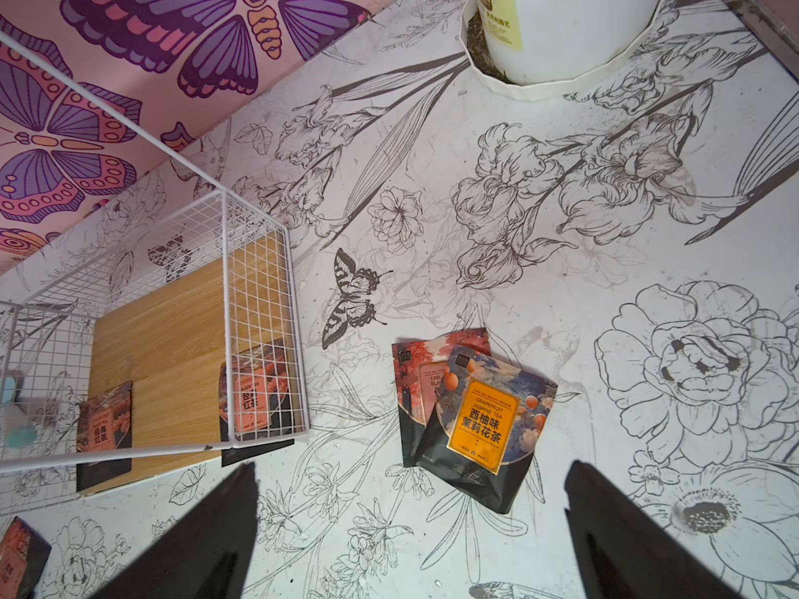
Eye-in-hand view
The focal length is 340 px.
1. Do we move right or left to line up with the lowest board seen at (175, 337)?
left
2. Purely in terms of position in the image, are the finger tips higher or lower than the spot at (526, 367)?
lower
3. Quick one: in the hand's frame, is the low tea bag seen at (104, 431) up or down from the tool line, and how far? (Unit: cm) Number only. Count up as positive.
-19.8
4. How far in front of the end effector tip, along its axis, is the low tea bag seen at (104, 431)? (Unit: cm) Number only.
19.9
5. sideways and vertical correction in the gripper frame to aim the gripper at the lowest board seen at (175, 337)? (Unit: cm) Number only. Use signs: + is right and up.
-26.2, -11.6
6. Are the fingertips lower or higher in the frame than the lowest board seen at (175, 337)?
lower
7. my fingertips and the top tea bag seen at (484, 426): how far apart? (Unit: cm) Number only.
15.8
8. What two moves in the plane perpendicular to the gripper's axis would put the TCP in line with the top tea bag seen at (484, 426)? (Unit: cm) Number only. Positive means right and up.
5.0, -9.8
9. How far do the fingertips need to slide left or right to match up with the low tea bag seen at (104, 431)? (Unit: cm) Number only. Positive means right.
-33.5
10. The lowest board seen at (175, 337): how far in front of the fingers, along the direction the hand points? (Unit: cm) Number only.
24.6
